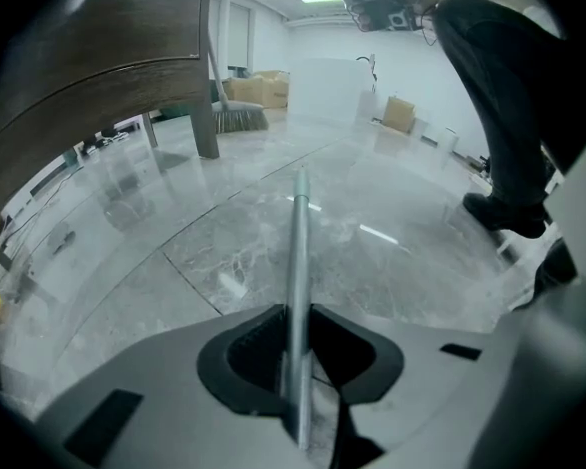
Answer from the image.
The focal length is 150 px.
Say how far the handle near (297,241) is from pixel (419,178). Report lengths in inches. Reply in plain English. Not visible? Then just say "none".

The straight-line distance between the handle near (297,241) and pixel (419,178) is 18.7 inches.

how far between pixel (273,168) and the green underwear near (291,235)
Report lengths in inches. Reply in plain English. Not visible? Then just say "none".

none

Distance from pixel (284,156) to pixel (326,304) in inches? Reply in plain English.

The segment joining pixel (326,304) and pixel (284,156) has a length of 13.4 inches.

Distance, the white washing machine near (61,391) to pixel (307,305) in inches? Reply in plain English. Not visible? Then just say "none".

none

